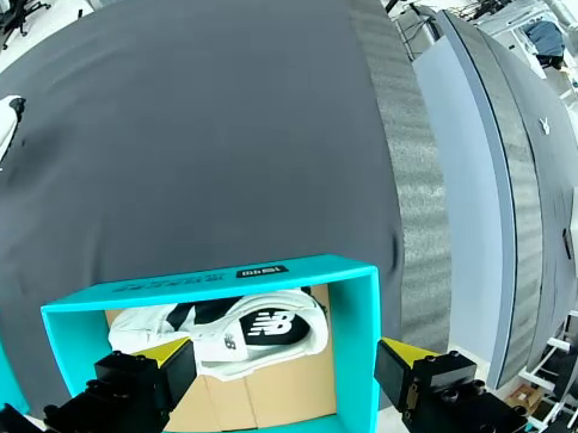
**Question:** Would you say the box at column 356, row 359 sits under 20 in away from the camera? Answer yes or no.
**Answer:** yes

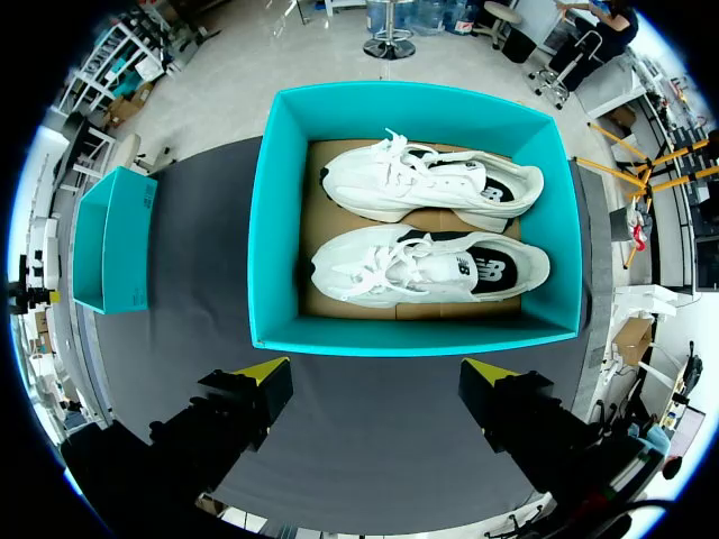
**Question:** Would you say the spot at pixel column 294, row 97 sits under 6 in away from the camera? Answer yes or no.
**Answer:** no

